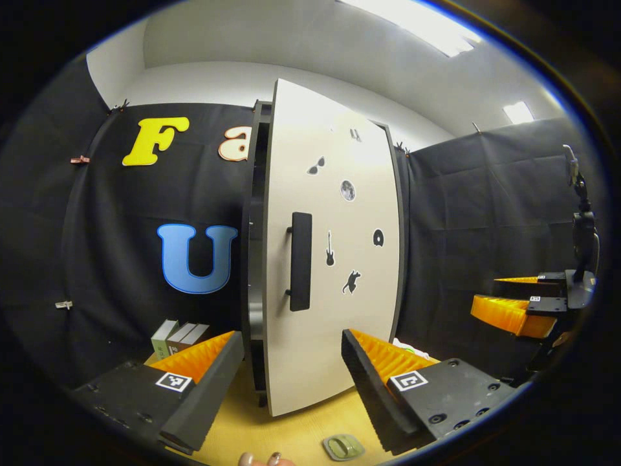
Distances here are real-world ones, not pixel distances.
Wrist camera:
Distance of the spot at 436,131 relative to the spot at 167,167?
=> Straight-line distance, the spot at 167,167 to the spot at 436,131: 260.6 cm.
In this picture, how far from the camera is the spot at 145,272?
=> The camera is separated from the spot at 145,272 by 61.7 cm.
Which is closer to the camera if you compare the spot at 436,131 and the spot at 202,206?
=> Measured from the camera, the closer of the spot at 436,131 and the spot at 202,206 is the spot at 202,206.
Compare the spot at 167,167 with the spot at 327,92: which one is closer to the camera?
=> Looking at the spot at 167,167 and the spot at 327,92, the camera sits closer to the spot at 167,167.
